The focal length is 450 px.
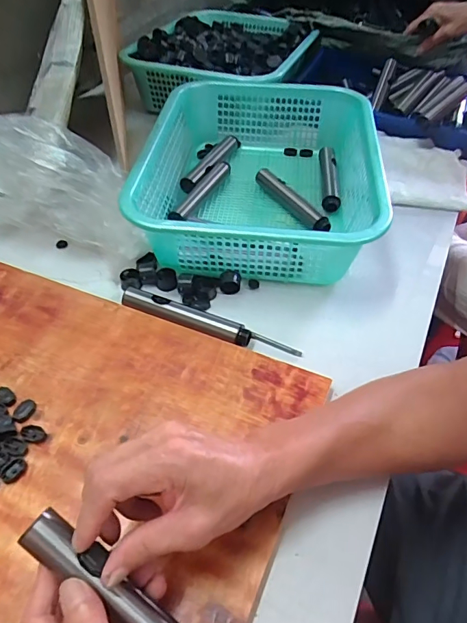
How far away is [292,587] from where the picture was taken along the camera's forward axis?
0.330 meters

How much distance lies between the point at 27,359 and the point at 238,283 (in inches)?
9.54

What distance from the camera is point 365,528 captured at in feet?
1.148

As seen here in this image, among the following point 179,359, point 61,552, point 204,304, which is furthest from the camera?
point 204,304

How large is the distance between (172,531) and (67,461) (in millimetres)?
151

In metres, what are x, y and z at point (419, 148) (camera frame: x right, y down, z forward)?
(0.290, -0.255, 0.696)

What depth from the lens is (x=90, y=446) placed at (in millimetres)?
392

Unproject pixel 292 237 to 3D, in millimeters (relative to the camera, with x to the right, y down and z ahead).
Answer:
(61, -76, 461)

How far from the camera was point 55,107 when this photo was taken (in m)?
0.598

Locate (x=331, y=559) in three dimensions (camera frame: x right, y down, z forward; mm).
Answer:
(74, 188, 338)

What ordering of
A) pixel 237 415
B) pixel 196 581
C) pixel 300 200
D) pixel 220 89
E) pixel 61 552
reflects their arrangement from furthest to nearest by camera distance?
pixel 220 89, pixel 300 200, pixel 237 415, pixel 196 581, pixel 61 552

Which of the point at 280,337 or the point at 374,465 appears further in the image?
the point at 280,337

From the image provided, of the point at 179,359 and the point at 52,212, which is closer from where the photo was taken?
the point at 179,359

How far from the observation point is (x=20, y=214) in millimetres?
557

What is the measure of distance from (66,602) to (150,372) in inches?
8.55

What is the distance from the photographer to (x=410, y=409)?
0.362m

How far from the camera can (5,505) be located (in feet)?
1.168

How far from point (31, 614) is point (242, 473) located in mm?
148

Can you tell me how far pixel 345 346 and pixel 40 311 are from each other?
0.339m

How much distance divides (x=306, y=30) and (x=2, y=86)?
0.511 meters

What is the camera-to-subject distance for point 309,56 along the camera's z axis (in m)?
0.775

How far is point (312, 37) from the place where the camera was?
2.494 feet

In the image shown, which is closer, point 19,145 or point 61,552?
point 61,552
